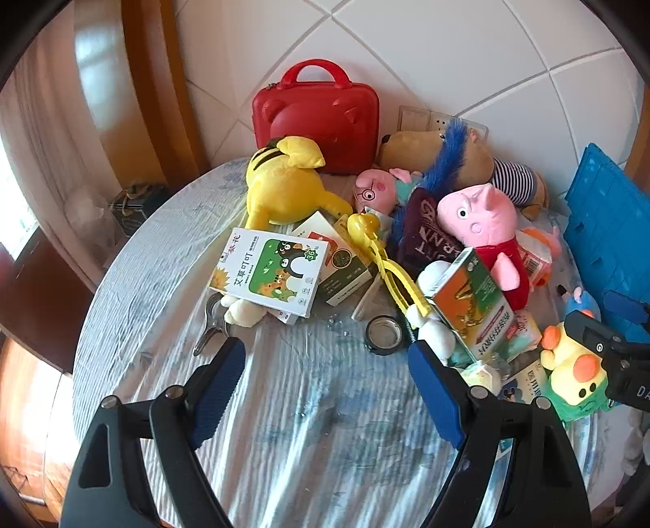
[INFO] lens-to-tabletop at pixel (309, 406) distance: 28.3 cm
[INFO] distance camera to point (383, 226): 38.8 cm
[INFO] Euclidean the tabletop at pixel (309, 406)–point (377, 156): 54.1 cm
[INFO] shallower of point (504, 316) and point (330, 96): point (504, 316)
